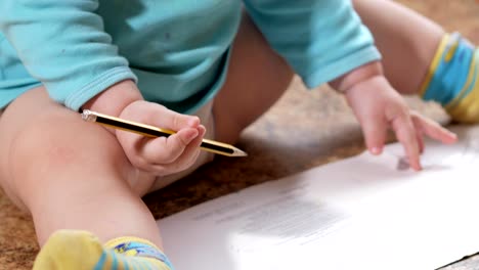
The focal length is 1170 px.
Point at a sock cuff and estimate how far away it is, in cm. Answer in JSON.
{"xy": [448, 70], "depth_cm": 115.5}
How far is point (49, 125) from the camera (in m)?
0.916
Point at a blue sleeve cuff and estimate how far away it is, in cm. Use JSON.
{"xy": [341, 66], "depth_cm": 108.4}
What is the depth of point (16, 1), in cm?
92.3
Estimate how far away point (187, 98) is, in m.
1.038
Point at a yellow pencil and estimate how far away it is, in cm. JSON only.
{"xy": [156, 132], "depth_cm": 86.2}
